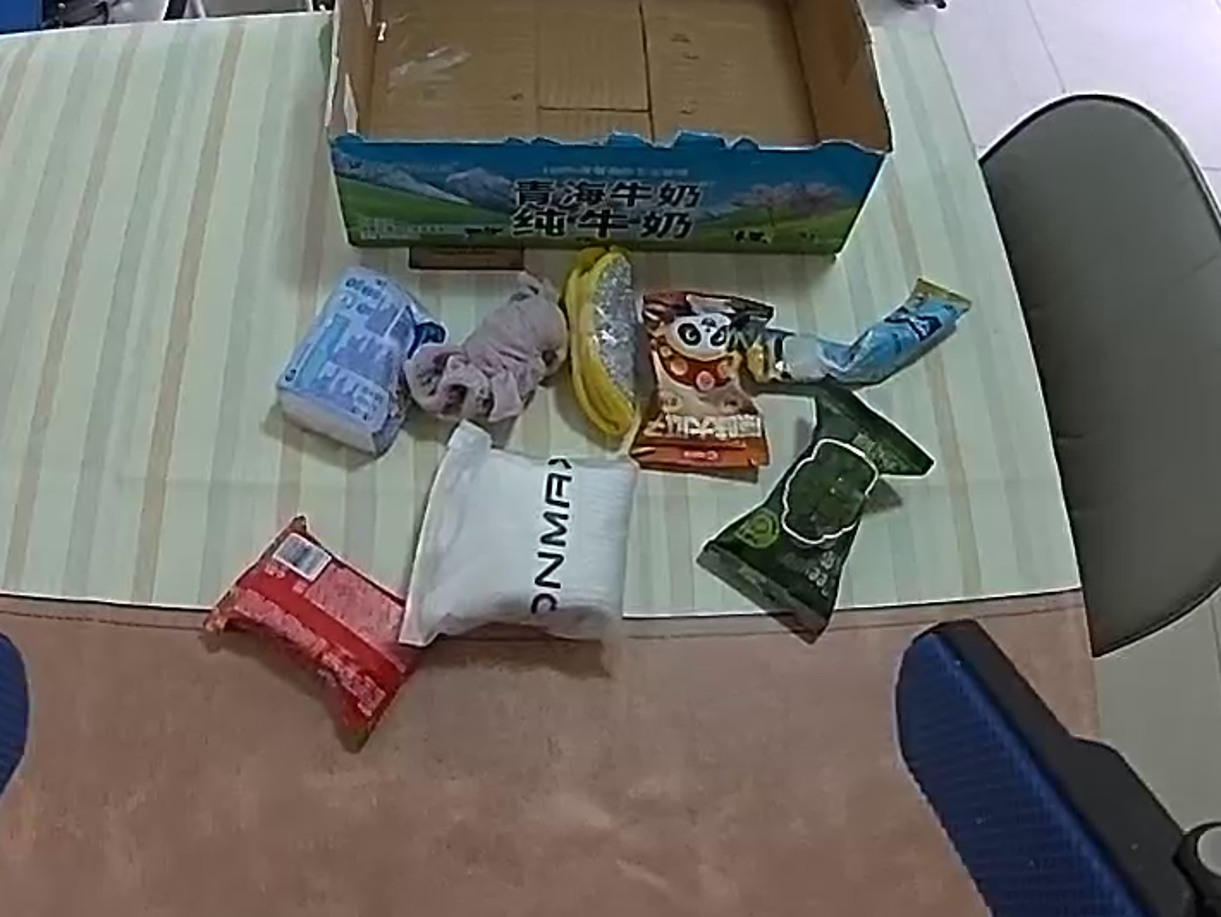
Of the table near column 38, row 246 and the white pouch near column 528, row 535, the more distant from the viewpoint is the table.
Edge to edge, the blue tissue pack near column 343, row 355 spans 6.6 cm.
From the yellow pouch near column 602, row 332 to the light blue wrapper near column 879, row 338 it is 18.1 cm.
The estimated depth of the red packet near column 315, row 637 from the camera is 52.9 cm.
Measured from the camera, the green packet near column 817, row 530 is 56.3 cm away.
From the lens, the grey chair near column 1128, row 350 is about 58.4 cm away.
